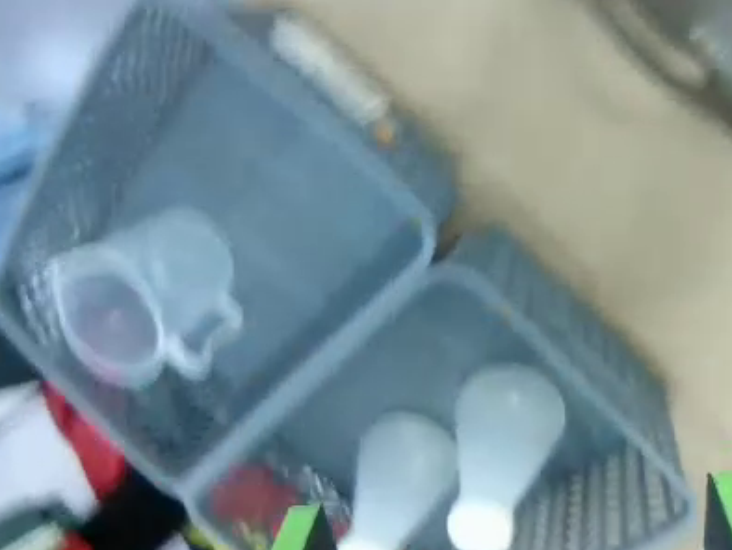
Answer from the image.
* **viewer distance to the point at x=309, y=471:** 58 cm
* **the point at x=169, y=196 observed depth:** 53 cm
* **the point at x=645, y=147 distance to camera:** 40 cm
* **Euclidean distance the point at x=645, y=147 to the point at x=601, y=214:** 5 cm
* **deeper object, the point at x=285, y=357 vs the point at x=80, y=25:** The point at x=80, y=25
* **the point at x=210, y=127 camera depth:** 49 cm
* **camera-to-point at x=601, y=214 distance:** 43 cm
